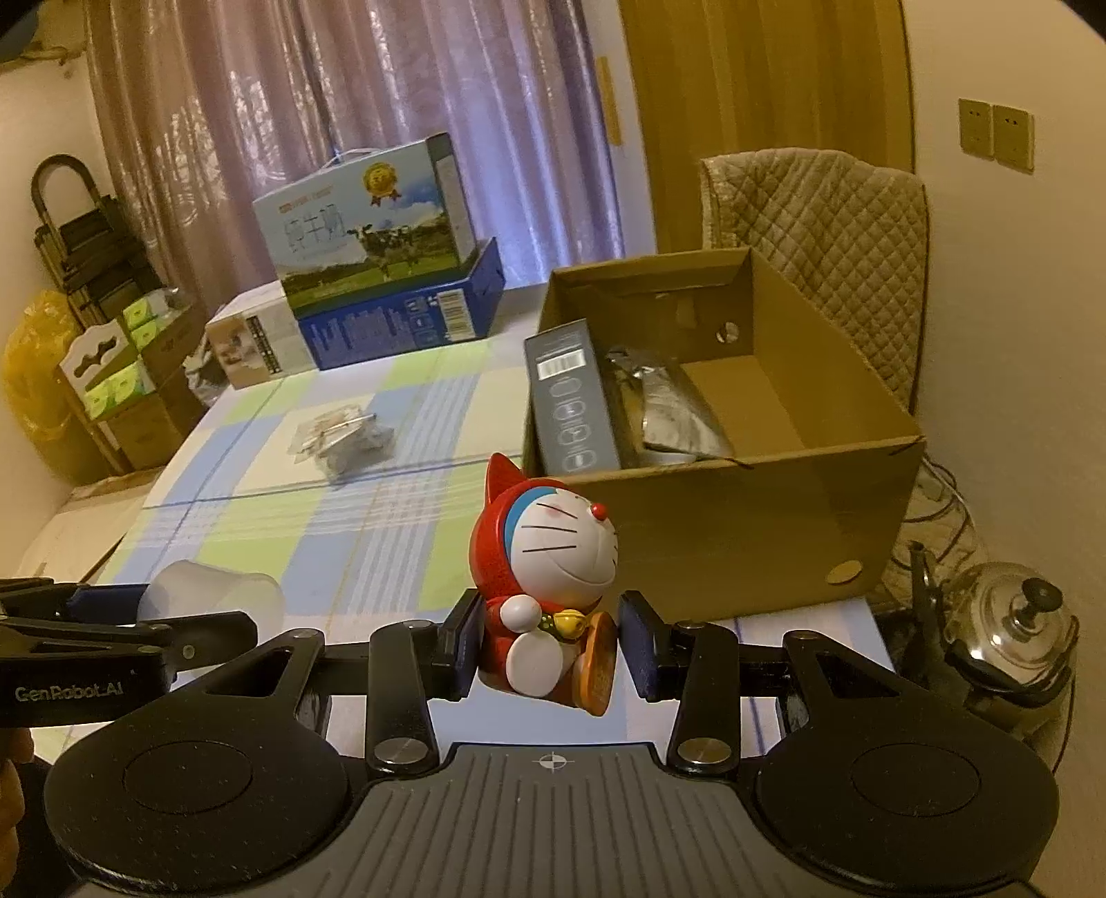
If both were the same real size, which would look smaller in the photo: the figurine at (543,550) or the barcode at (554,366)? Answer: the barcode
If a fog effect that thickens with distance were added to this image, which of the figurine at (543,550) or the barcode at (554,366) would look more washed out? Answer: the barcode
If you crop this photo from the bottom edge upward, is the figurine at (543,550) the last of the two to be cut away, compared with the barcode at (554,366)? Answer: no
